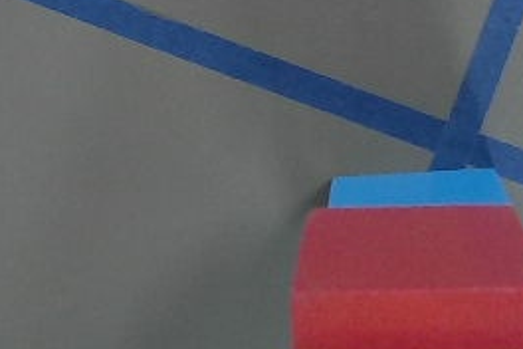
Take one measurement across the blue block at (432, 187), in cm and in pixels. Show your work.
Actual size ≈ 4.8 cm
Opposite edges: (329, 190), (503, 186)
Size in pixels = √((503 - 329)² + (190 - 186)²) = 174 px
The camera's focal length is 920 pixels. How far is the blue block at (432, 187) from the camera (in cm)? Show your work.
Distance = focal length · actual size / size in pixels = 920 · 4.8 / 174 = 25.4 cm
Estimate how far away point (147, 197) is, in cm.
27.2
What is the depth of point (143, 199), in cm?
27.2
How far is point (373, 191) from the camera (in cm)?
25.4
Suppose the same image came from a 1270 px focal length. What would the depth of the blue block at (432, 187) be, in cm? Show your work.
Distance = focal length · actual size / size in pixels = 1270 · 4.8 / 174 = 35.0 cm
